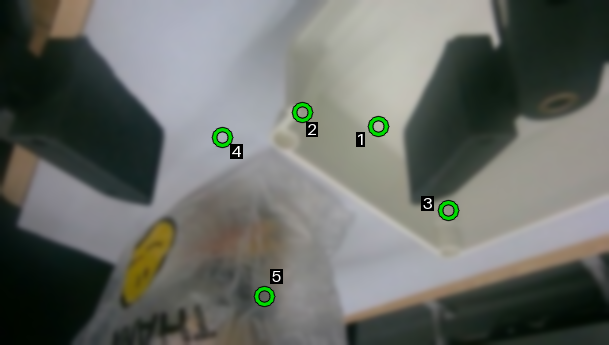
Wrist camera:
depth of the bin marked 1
295 millimeters
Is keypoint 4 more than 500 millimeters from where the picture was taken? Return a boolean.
false
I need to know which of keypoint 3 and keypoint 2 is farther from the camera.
keypoint 3
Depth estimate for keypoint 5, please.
258 millimeters
